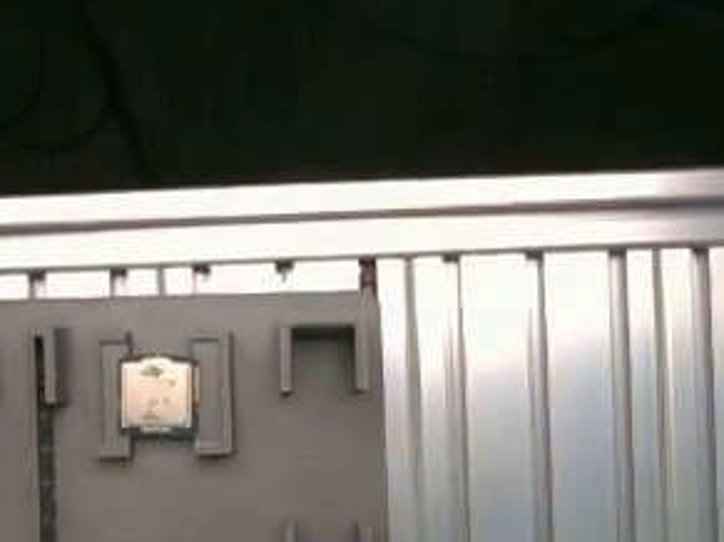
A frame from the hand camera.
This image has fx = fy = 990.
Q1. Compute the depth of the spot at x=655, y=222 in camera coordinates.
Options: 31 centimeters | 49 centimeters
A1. 49 centimeters

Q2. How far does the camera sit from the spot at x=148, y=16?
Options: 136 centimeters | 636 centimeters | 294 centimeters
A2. 136 centimeters

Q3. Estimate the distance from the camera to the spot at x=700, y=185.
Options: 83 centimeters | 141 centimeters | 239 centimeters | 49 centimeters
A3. 49 centimeters

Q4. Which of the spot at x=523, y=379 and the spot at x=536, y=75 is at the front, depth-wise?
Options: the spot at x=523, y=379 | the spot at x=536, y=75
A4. the spot at x=523, y=379

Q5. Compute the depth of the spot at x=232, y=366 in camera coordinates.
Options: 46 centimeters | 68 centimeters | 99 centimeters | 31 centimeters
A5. 46 centimeters

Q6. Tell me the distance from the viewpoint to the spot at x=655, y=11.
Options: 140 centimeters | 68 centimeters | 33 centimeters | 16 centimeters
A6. 140 centimeters

